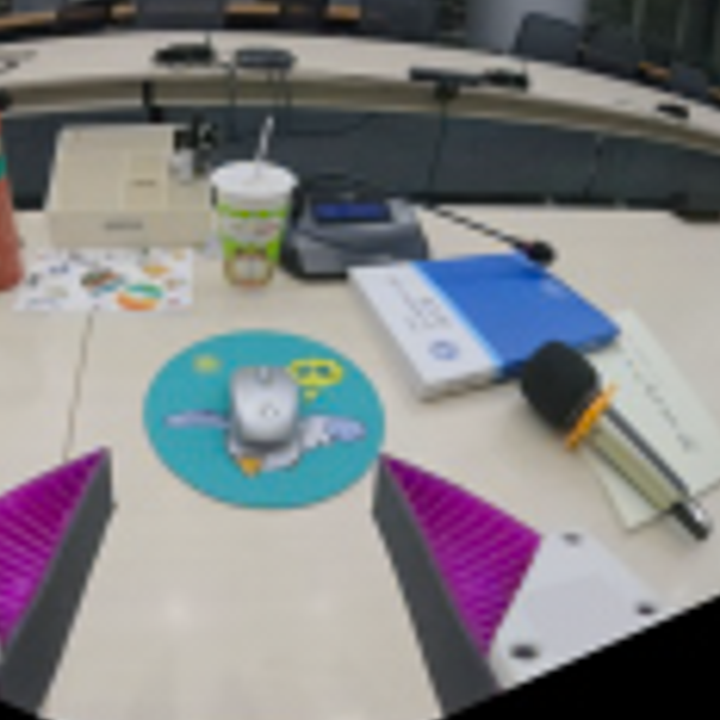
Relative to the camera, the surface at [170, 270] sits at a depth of 64 centimetres.
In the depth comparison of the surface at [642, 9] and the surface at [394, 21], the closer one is the surface at [394, 21].
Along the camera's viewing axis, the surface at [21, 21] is 250 centimetres out.
